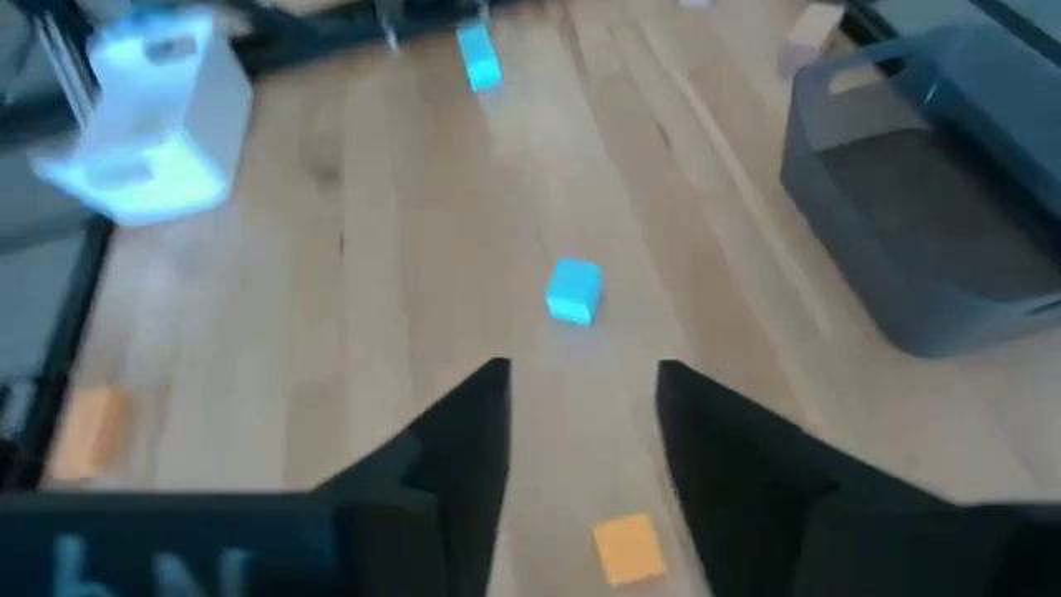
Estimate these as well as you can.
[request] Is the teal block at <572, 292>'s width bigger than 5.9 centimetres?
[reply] No
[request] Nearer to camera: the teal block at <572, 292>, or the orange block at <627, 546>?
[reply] The orange block
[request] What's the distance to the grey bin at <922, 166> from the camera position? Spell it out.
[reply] Forty centimetres
